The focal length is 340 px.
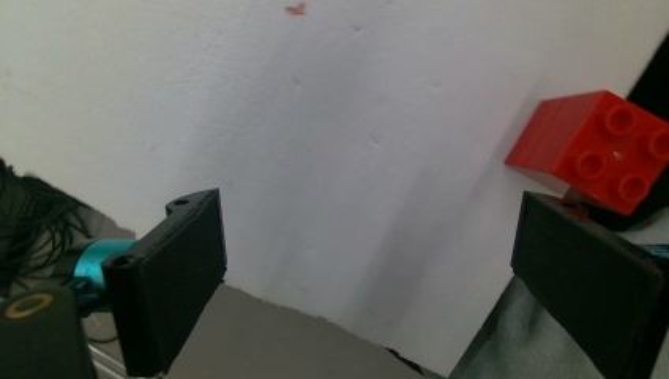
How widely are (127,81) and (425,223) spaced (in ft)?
0.544

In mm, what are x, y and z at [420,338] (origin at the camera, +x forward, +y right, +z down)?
(170, 43, 74)

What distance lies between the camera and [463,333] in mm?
168

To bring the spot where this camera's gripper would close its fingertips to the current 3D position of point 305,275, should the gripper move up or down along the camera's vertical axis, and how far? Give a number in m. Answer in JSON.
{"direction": "down", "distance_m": 0.036}

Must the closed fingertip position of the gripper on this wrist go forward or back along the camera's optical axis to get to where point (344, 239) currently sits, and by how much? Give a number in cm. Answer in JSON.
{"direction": "forward", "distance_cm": 5.6}

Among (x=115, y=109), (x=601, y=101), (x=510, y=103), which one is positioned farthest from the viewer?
(x=115, y=109)

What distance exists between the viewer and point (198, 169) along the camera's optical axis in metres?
0.174

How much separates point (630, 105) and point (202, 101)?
0.173 metres

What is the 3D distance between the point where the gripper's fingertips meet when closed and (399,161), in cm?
5.8

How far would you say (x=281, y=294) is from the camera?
0.175m

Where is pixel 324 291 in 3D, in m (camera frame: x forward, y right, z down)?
(0.173, -0.005, 0.051)

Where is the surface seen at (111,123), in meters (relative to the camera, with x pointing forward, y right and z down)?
(0.177, -0.116, -0.034)

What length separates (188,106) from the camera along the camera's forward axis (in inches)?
6.74

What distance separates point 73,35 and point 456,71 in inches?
7.58

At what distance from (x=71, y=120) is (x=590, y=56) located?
0.835 feet

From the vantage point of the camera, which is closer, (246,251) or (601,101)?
(601,101)

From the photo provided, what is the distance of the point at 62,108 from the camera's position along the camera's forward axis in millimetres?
179

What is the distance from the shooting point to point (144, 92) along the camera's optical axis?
0.173 m

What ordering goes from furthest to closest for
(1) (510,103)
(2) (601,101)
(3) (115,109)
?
(3) (115,109) → (1) (510,103) → (2) (601,101)

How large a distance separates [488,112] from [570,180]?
53 mm

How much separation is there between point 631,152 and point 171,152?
19.2cm

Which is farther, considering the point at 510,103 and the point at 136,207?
the point at 136,207

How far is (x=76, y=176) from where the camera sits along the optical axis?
181mm

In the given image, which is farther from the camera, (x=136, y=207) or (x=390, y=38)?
(x=136, y=207)

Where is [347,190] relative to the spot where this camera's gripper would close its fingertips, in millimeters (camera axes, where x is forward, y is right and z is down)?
(53, -3, -7)

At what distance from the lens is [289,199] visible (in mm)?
170

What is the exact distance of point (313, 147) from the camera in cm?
16.6
